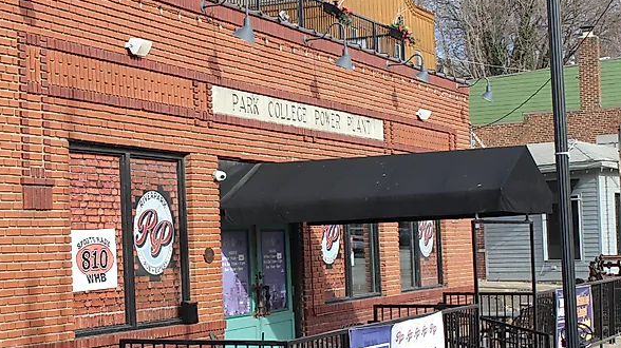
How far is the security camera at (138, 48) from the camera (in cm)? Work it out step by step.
Endpoints: (124, 46), (152, 46)
Actual size ≈ 30.2 cm
Size in pixels = 152 - 124 = 28 px
Focal length ≈ 1060 px
Distance from the camera = focal length × actual size / size in pixels = 1060 × 30.2 / 28 = 1143.3 cm
